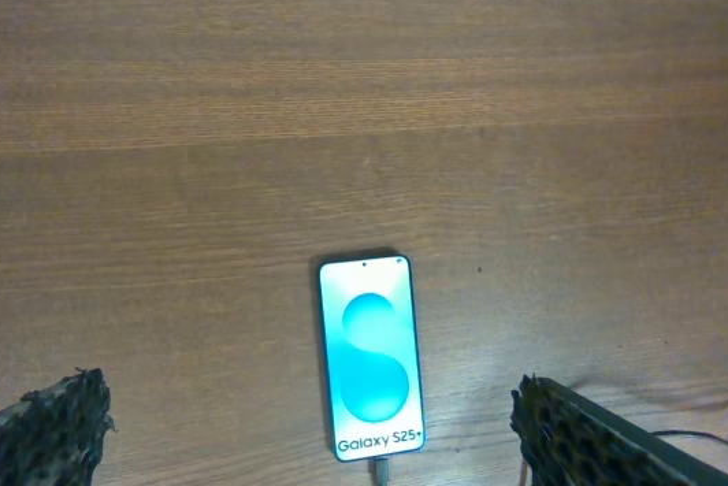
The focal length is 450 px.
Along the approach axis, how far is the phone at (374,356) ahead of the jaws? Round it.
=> 21 centimeters
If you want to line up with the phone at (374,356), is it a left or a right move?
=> right
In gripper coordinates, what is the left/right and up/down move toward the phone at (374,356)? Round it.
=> right 4 centimeters / down 17 centimeters
